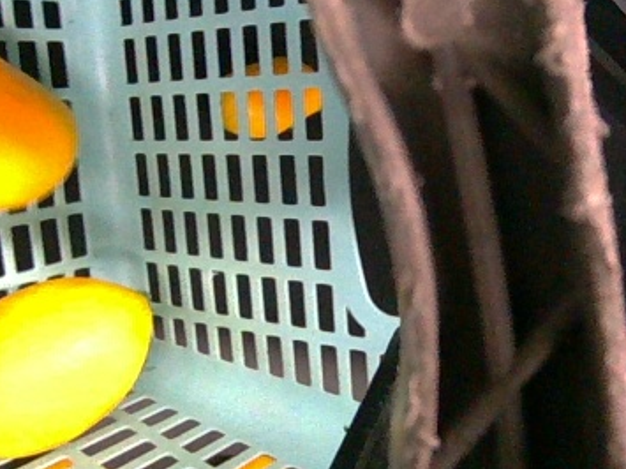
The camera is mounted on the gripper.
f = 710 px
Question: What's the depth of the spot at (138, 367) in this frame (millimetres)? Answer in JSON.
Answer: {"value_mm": 327}

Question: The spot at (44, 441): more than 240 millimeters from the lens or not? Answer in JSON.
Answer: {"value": true}

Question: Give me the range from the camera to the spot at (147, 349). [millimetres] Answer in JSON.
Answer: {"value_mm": 336}

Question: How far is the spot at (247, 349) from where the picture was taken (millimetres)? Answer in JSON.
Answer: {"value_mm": 320}

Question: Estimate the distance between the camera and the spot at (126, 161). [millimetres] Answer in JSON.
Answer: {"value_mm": 341}

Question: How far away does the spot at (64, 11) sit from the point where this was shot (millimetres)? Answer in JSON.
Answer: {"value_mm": 320}

